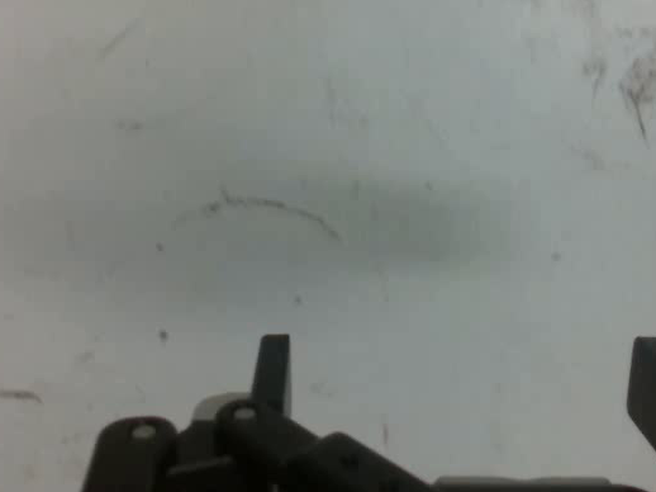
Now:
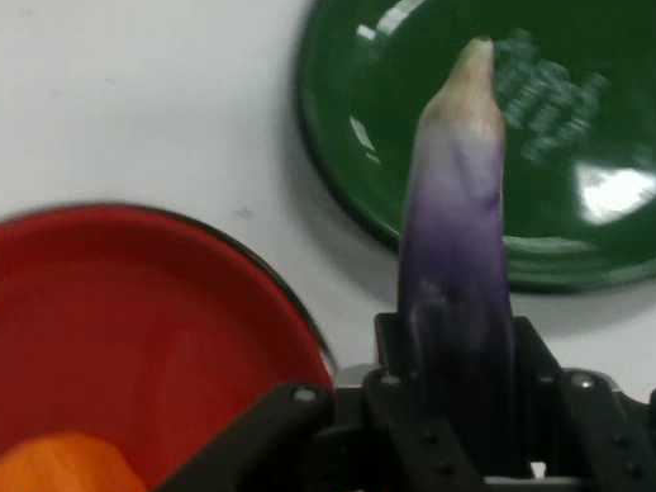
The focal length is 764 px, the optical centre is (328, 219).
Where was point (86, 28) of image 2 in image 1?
out of view
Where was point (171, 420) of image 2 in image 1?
out of view
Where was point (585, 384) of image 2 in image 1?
on the gripper
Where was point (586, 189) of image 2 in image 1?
out of view
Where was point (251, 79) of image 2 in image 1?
out of view
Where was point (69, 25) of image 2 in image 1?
out of view
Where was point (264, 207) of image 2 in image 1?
out of view
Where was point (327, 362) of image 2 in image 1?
out of view
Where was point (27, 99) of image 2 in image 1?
out of view
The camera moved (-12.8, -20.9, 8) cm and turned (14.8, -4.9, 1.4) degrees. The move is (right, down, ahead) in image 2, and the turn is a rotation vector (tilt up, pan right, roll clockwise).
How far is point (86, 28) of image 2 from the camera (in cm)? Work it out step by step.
Match in image 1: out of view, so can't triangulate
Estimated depth: about 42.1 cm
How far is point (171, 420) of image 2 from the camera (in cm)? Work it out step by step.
Match in image 1: out of view, so can't triangulate
Estimated depth: about 32.8 cm
